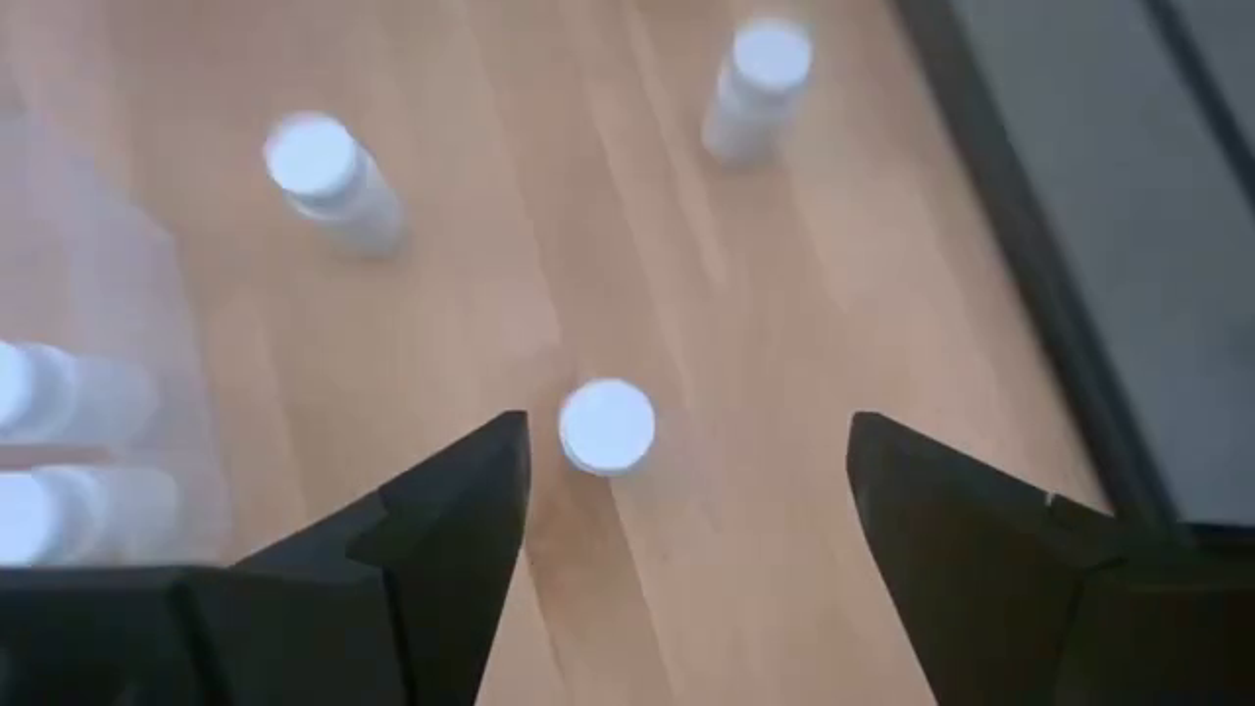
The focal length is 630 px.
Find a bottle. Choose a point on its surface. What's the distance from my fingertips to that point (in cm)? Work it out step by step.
Where the fingertips would meet: pixel (691, 456), depth ≈ 10.9 cm
Bottle: pixel (324, 173), depth ≈ 26.4 cm
Ahead = object depth - fingertip depth = 26.4 - 10.9 = 15.5 cm
Right of the fingertips ≈ -13.9 cm
Down from the fingertips ≈ -9.2 cm
Straight-line distance = √(ahead² + right² + down²) = √(15.5² + (-13.9)² + (-9.2)²) = 22.8 cm
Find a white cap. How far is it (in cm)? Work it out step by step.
Position in the image: (608, 410)
Edge pixels: (606, 379), (606, 475)
Span in pixels = 475 - 379 = 96 px
Actual span ≈ 3.8 cm
Distance = focal length × actual span / span in pixels = 630 × 3.8 / 96 = 24.9 cm
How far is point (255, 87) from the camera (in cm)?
34.5
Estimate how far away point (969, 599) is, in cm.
7.4
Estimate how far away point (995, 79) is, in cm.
40.8
